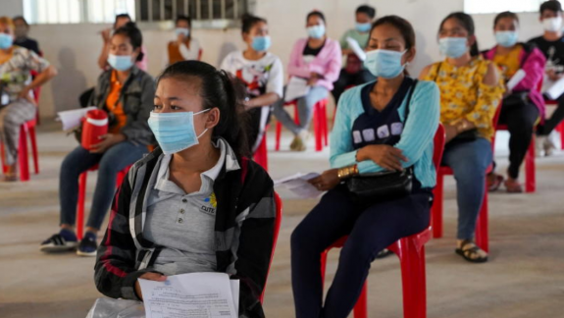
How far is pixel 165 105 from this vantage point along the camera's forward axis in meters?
2.02

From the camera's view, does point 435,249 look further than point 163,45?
No

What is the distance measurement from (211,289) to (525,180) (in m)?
4.24

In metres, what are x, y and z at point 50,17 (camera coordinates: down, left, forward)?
(-1.75, 2.86, 10.18)

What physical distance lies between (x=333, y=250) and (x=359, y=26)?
4.48 m

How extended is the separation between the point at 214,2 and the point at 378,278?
663 centimetres

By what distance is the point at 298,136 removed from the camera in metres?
7.19

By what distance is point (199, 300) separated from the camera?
5.74ft

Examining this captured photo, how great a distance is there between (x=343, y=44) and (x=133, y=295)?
6.54m

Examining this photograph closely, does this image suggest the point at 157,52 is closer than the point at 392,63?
No

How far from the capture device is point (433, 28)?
9.12 m

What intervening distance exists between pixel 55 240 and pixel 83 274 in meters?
0.46

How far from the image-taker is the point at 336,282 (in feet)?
8.36

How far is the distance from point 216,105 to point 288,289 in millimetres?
1523

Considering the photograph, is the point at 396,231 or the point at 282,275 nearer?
the point at 396,231

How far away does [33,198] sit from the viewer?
5.39 m

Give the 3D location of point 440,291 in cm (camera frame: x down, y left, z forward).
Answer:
(54, -64, 331)

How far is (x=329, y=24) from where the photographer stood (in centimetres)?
937

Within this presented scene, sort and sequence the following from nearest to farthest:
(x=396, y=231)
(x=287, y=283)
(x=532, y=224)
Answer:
(x=396, y=231), (x=287, y=283), (x=532, y=224)

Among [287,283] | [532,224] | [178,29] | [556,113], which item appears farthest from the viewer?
[178,29]

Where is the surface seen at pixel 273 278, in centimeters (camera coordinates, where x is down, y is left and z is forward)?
(52, 4, 357)

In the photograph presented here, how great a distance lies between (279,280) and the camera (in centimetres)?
353

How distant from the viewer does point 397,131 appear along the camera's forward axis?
2.93m
